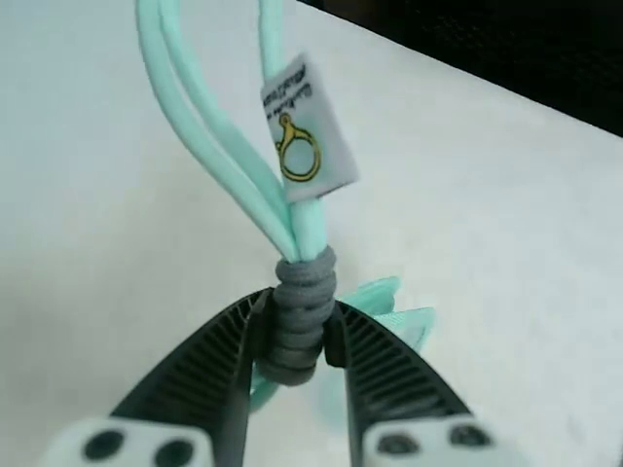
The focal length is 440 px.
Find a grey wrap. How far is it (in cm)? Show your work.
Pixel: (297, 311)
Endpoints: (287, 385), (310, 262)
Apparent span = √((310 - 287)² + (385 - 262)²) = 125 px
Real span ≈ 3.7 cm
Depth = focal length × real span / apparent span = 440 × 3.7 / 125 = 13.0 cm
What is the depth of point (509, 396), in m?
0.303
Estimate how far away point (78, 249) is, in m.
0.330
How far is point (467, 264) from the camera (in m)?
0.332
